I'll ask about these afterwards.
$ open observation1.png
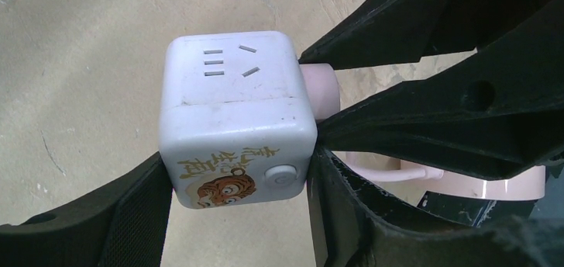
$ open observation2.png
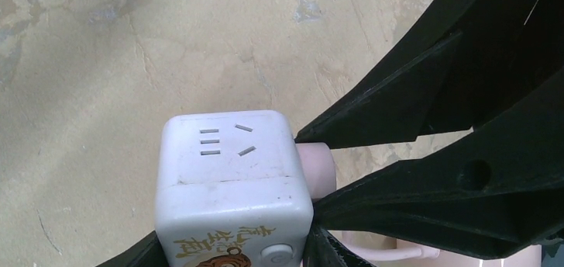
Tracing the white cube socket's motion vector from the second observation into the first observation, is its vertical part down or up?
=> up
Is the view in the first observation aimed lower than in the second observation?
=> yes
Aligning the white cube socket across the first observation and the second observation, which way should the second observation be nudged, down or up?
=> up
